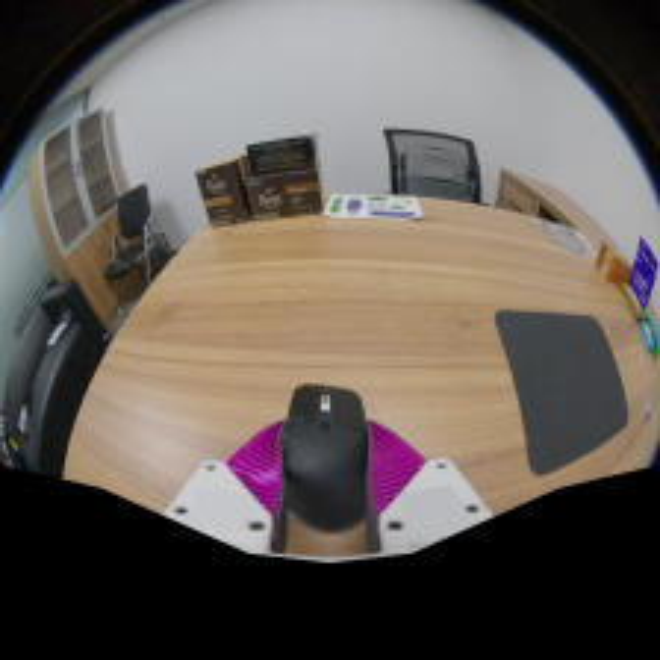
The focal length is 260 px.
Along the viewing direction, how far away is the surface at (x=331, y=481)? Give it in inches.
Answer:
4.4 inches
Would you say the surface at (x=478, y=172) or the surface at (x=437, y=387) is farther from the camera?
Answer:
the surface at (x=478, y=172)
Which is the more distant of the surface at (x=219, y=190) and the surface at (x=166, y=478)?
Answer:
the surface at (x=219, y=190)
How far away does the surface at (x=169, y=293) sit from the point where this was shot? Give it in inches.
Answer:
14.3 inches
Distance from camera to the surface at (x=322, y=357): does it exceed 20 inches?
Answer:
no
Now find how far the surface at (x=169, y=293) is from the surface at (x=478, y=172). Give it in inches.
Answer:
46.9 inches
